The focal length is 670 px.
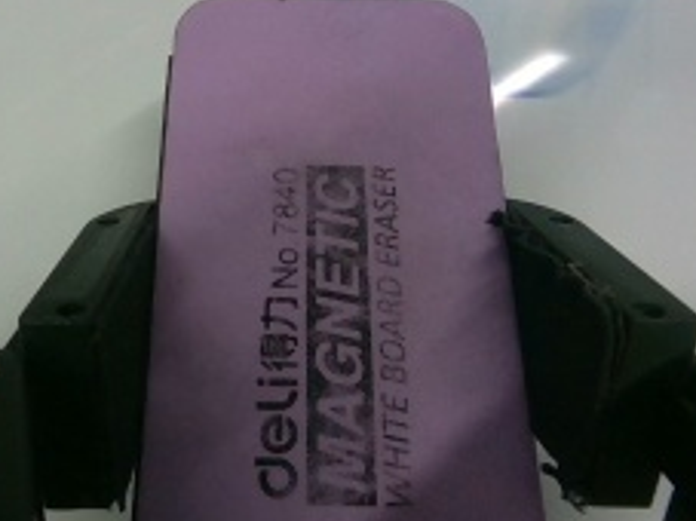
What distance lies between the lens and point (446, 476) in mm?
79

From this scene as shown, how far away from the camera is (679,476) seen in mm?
71

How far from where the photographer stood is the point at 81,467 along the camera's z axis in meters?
0.07

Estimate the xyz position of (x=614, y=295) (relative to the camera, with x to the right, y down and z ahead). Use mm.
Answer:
(27, 3, 72)

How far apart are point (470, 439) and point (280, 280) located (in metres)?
0.03

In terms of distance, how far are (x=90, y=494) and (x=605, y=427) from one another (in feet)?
0.18

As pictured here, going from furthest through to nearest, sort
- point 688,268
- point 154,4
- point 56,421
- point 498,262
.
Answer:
point 154,4
point 688,268
point 498,262
point 56,421

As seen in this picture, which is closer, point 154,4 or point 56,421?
point 56,421

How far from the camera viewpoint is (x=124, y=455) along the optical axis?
7.4 centimetres

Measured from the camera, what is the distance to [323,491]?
0.08 meters

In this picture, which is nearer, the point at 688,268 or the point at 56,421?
the point at 56,421

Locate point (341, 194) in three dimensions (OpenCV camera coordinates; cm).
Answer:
(-0.1, -0.9, 8.9)

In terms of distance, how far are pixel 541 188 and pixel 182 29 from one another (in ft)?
0.24

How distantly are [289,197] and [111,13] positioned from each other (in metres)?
0.09

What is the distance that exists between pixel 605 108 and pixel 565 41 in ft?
0.06

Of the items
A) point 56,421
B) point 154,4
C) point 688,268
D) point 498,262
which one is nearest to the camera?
point 56,421

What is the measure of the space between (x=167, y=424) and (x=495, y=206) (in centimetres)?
5.0

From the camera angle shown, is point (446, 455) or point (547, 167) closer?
point (446, 455)

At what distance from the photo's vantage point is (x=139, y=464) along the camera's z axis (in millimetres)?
76

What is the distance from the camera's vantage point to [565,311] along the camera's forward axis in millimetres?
77

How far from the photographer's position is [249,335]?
0.08 m

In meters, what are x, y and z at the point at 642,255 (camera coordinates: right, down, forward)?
(0.051, -0.001, 0.125)

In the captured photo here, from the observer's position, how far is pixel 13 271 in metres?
0.13
